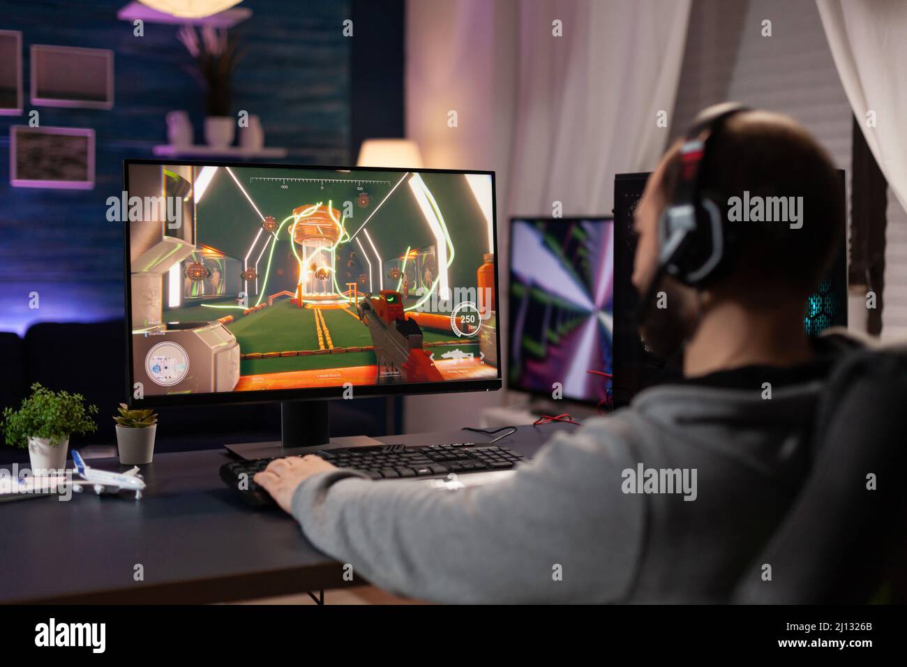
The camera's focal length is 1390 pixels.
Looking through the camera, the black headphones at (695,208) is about 4.6 ft away.
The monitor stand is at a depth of 7.2 ft.
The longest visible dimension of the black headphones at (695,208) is 0.6 ft.
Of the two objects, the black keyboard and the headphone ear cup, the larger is the black keyboard.
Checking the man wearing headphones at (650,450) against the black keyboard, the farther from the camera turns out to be the black keyboard.
